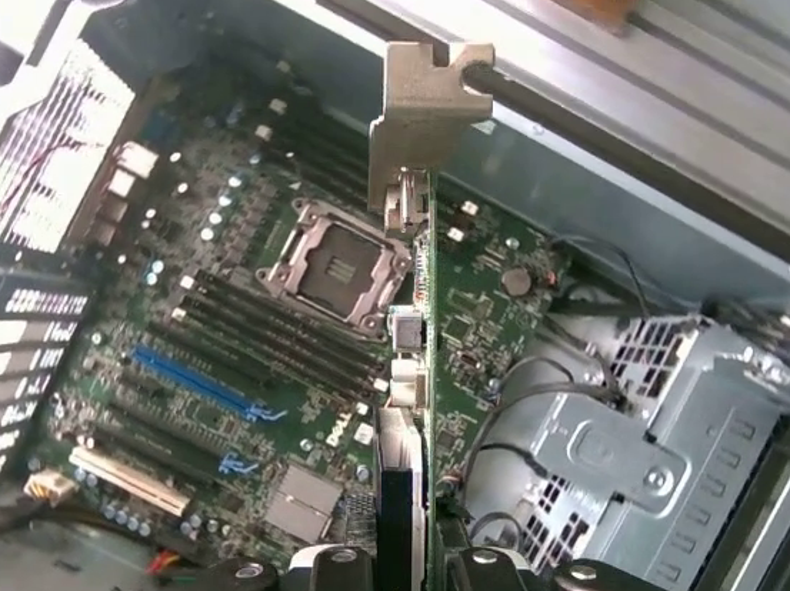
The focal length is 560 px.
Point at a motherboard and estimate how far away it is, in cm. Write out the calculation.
Location: (209, 421)
Edges: (101, 260), (480, 423)
Apparent size = sqrt((480 - 101)**2 + (423 - 260)**2) = 413 px
Actual size ~ 28.9 cm
Depth = focal length * actual size / apparent size = 560 * 28.9 / 413 = 39.2 cm
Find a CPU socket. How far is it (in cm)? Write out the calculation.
Location: (339, 270)
Edges: (286, 243), (394, 295)
Apparent size = sqrt((394 - 286)**2 + (295 - 243)**2) = 120 px
Actual size ~ 8.3 cm
Depth = focal length * actual size / apparent size = 560 * 8.3 / 120 = 38.7 cm
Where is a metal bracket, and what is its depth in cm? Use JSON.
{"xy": [427, 103], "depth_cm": 11.7}
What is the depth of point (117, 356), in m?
0.39
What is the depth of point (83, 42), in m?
0.27
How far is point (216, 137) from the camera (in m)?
0.39
